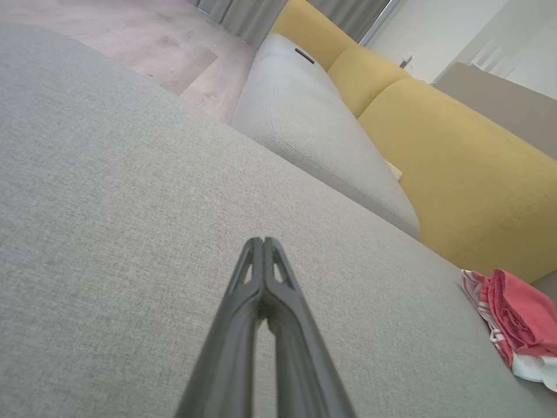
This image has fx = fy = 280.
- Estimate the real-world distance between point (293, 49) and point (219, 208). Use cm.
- ~202.0 cm.
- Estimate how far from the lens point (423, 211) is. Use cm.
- ~92.5 cm.
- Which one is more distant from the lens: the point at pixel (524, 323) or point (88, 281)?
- The point at pixel (524, 323).
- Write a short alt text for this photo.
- Gripper over a grey and yellow sofa
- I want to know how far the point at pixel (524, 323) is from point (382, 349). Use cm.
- ~30.3 cm.
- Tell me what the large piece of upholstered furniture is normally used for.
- Sitting or lounging
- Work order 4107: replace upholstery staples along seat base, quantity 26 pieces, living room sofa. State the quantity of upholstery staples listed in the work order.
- The work order lists 26 pieces.
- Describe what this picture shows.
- A gripper's jaws point across a grey sofa seat with yellow back cushions, with folded pink and white fabric on the right and a light wood-look floor in the far corner.
